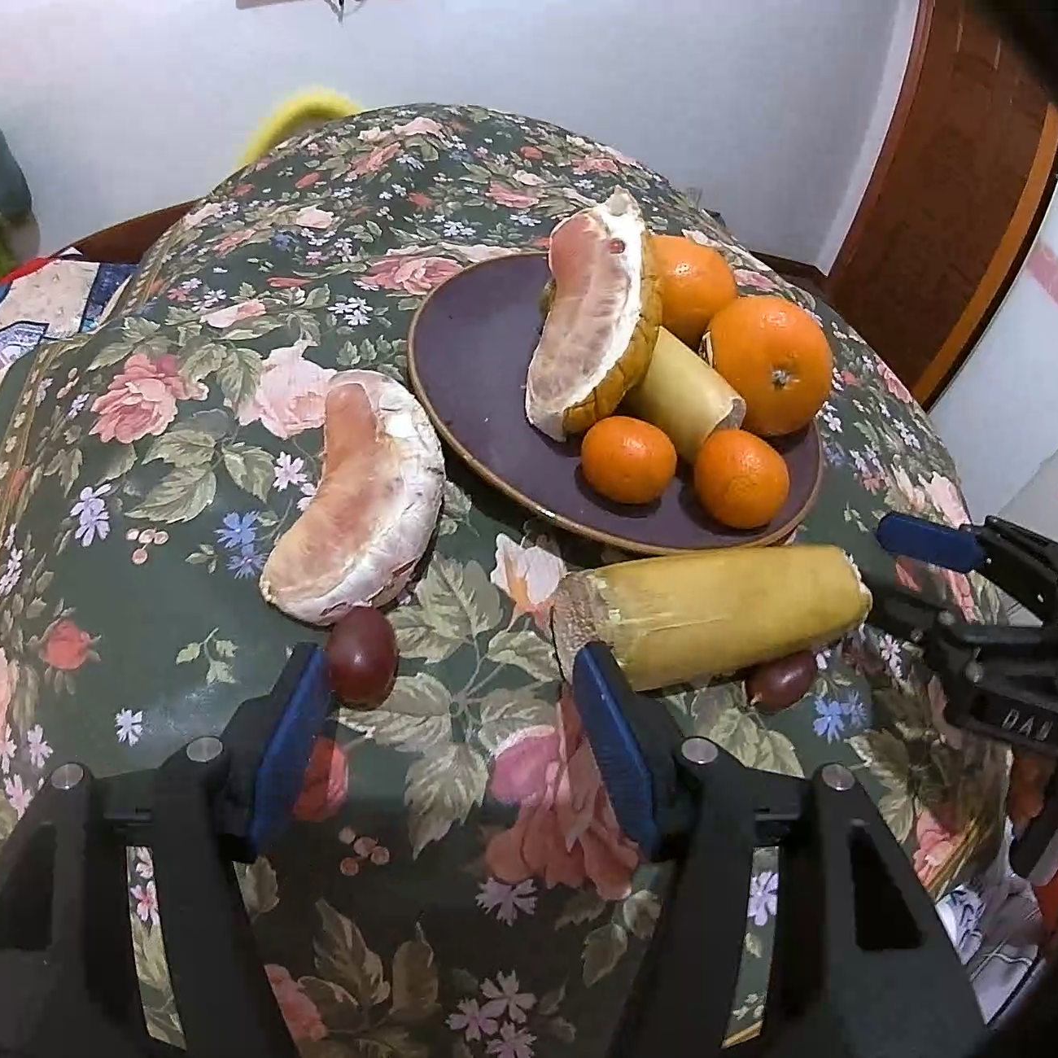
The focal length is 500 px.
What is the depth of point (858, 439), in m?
0.211
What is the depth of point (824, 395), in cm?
16.8
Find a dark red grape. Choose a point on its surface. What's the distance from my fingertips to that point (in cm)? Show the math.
Where the fingertips would meet: pixel (454, 655), depth ≈ 13.1 cm
Dark red grape: pixel (360, 644), depth ≈ 12.7 cm
Forward = object depth - fingertip depth = 12.7 - 13.1 = -0.4 cm
Right of the fingertips ≈ -2.4 cm
Down from the fingertips ≈ -0.3 cm
Straight-line distance = √(forward² + right² + down²) = √((-0.4)² + (-2.4)² + (-0.3)²) = 2.5 cm
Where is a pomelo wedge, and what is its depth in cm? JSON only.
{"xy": [356, 545], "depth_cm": 14.0}
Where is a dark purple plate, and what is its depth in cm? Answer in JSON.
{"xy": [474, 336], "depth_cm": 21.5}
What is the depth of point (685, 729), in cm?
12.7
